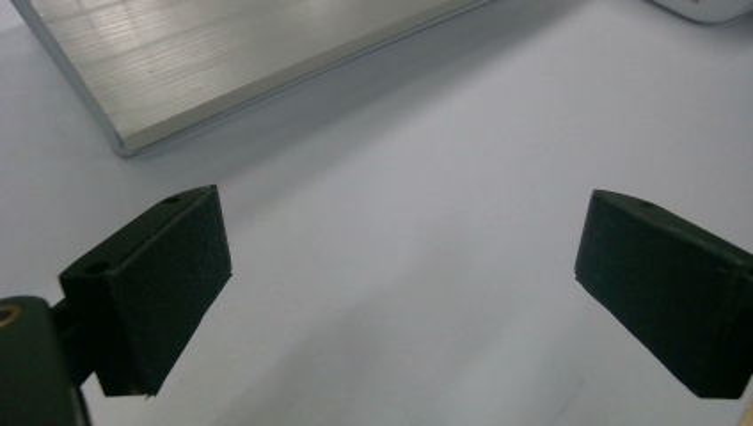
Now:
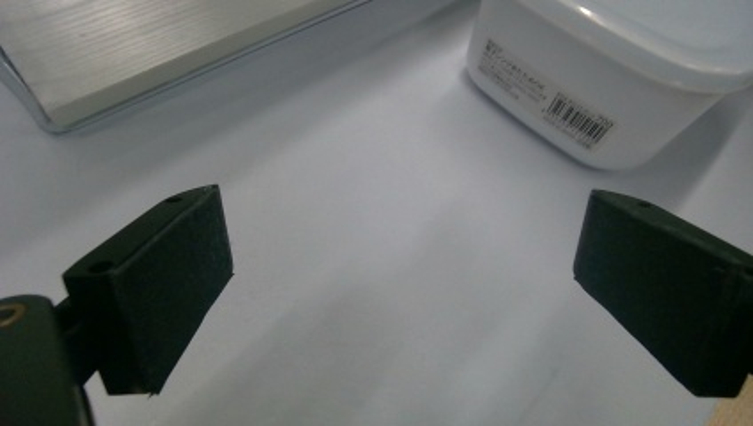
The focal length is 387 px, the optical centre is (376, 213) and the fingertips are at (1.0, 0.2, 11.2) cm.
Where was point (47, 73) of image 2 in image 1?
[121, 105]
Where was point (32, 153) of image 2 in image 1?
[106, 174]
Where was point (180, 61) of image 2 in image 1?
[234, 94]
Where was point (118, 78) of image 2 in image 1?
[180, 109]
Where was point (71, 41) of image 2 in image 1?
[141, 77]
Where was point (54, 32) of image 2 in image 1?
[127, 69]
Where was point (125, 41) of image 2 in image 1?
[186, 77]
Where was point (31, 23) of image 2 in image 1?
[107, 62]
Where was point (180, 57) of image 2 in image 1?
[234, 90]
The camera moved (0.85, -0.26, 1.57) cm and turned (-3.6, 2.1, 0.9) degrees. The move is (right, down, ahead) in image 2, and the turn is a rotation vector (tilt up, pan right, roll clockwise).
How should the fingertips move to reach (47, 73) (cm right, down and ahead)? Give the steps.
In image 1: (121, 105)
Lens distortion: small
With the camera's turn undone = (121, 105) rotated by (3.6, -2.1, -0.9) degrees = (93, 79)
Parallax in x = 93 - 47 = 46 px
Pixels from centre = 93 - 376 = -283 px
Depth = (focal length × move right - pixels from centre × move ahead) / parallax = (387 × 0.85 - (-283) × 1.57) / 46 = (328.95 - (-444.31)) / 46 = 773.26 / 46 = 16.8 cm
Right of the camera ≈ -14.5 cm
Down from the camera ≈ -6.1 cm
Offset = (right, down, depth) - fingertips = (-14.5, -6.1, 16.8) - (1.0, 0.2, 11.2) = (-15.5, -6.3, 5.6) cm
If I closed now, would that point be between the fingertips? no
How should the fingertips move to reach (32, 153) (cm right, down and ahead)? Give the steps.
In image 1: (106, 174)
Lens distortion: small
With the camera's turn undone = (106, 174) rotated by (3.6, -2.1, -0.9) degrees = (81, 152)
Parallax in x = 81 - 32 = 49 px
Pixels from centre = 81 - 376 = -295 px
Depth = (focal length × move right - pixels from centre × move ahead) / parallax = (387 × 0.85 - (-295) × 1.57) / 49 = (328.95 - (-463.15)) / 49 = 792.1 / 49 = 16.2 cm
Right of the camera ≈ -14.6 cm
Down from the camera ≈ -2.5 cm
Offset = (right, down, depth) - fingertips = (-14.6, -2.5, 16.2) - (1.0, 0.2, 11.2) = (-15.6, -2.7, 5.0) cm
If I closed now, would that point be between the fingertips? no
